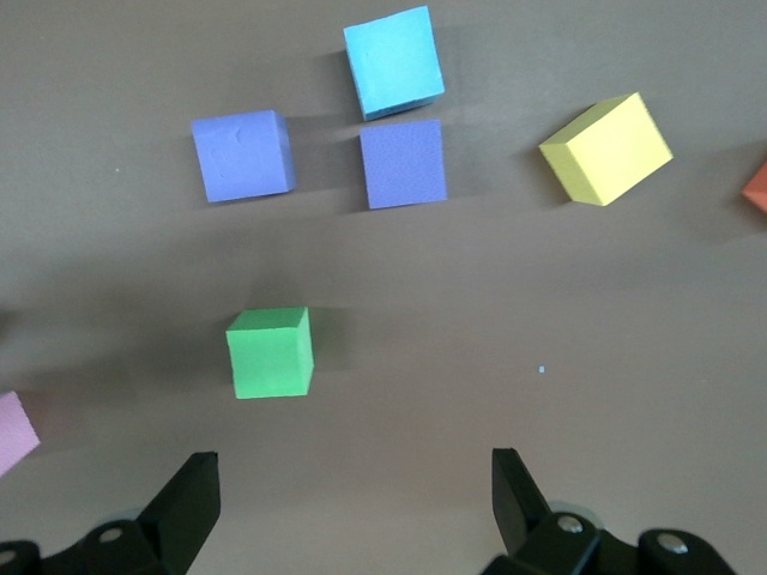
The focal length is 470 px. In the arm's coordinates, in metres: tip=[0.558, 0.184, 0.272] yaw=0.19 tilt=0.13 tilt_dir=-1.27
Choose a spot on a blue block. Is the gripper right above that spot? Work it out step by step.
Blue block: pixel (392, 50)
Where the gripper would land: (367, 281)
Offset right in the picture ≈ 0.023 m
Offset up in the picture ≈ 0.183 m
Picture right, in the arm's axes = (cos(yaw), sin(yaw)) = (cos(0.19), sin(0.19)) = (0.982, 0.189)
Picture up, in the arm's axes = (-sin(yaw), cos(yaw)) = (-0.189, 0.982)
Move = offset right × picture right + offset up × picture up = 0.023 × (0.982, 0.189) + 0.183 × (-0.189, 0.982) = (-0.012, 0.184) m
Goal = tip + move = (0.558, 0.184) + (-0.012, 0.184) = (0.546, 0.368) m
Distance to move = √((-0.012)² + 0.184²) = 0.184 m
Lined up (within 0.02 m)? 0.184 ≥ 0.02, so no
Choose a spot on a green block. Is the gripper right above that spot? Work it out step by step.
Green block: pixel (270, 340)
Where the gripper would land: (367, 281)
Offset right in the picture ≈ -0.080 m
Offset up in the picture ≈ -0.034 m
Picture right, in the arm's axes = (cos(yaw), sin(yaw)) = (cos(0.19), sin(0.19)) = (0.982, 0.189)
Picture up, in the arm's axes = (-sin(yaw), cos(yaw)) = (-0.189, 0.982)
Move = offset right × picture right + offset up × picture up = -0.080 × (0.982, 0.189) + (-0.034) × (-0.189, 0.982) = (-0.072, -0.049) m
Goal = tip + move = (0.558, 0.184) + (-0.072, -0.049) = (0.486, 0.135) m
Distance to move = √((-0.072)² + (-0.049)²) = 0.087 m
Lined up (within 0.02 m)? 0.087 ≥ 0.02, so no
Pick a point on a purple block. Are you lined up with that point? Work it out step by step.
Purple block: pixel (403, 161)
Where the gripper would land: (367, 281)
Offset right in the picture ≈ 0.031 m
Offset up in the picture ≈ 0.106 m
Picture right, in the arm's axes = (cos(yaw), sin(yaw)) = (cos(0.19), sin(0.19)) = (0.982, 0.189)
Picture up, in the arm's axes = (-sin(yaw), cos(yaw)) = (-0.189, 0.982)
Move = offset right × picture right + offset up × picture up = 0.031 × (0.982, 0.189) + 0.106 × (-0.189, 0.982) = (0.010, 0.110) m
Goal = tip + move = (0.558, 0.184) + (0.010, 0.110) = (0.568, 0.294) m
Distance to move = √(0.010² + 0.110²) = 0.110 m
Lined up (within 0.02 m)? 0.110 ≥ 0.02, so no
